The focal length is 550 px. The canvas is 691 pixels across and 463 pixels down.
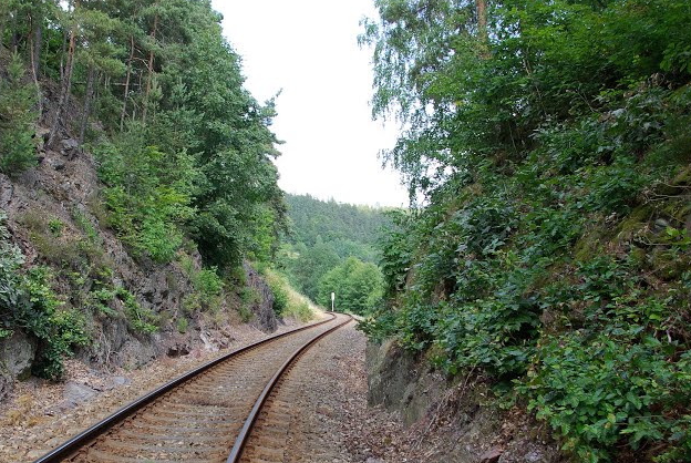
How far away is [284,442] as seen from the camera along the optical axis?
6.55 m

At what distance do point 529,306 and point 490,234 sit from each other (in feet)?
7.30

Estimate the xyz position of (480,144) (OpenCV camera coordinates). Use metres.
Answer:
(2.36, -1.52, 10.49)

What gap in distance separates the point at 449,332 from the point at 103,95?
60.8 feet

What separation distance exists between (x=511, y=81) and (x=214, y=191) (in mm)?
12577

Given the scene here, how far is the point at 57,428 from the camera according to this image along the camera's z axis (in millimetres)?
6414

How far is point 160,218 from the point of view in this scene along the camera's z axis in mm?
15385

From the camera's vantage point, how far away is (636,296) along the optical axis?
4.71 meters

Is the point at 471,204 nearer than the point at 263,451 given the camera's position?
No

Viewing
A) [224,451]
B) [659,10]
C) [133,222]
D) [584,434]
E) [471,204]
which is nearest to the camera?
[584,434]

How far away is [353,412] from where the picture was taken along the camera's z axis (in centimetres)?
892

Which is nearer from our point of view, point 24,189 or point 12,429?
point 12,429

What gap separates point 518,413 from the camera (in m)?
5.12

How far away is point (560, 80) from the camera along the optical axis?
9228mm

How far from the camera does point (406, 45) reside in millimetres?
16982

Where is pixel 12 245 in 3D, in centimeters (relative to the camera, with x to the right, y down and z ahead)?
(-589, 23, 917)

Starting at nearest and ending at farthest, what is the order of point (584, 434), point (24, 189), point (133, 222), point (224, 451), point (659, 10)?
point (584, 434) → point (224, 451) → point (659, 10) → point (24, 189) → point (133, 222)

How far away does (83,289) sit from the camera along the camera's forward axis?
425 inches

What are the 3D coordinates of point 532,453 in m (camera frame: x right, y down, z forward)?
(1.51, 1.83, 4.60)

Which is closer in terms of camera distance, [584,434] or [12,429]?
[584,434]

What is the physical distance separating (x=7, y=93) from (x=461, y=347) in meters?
11.5

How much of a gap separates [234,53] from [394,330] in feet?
49.5

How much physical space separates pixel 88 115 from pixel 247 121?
217 inches
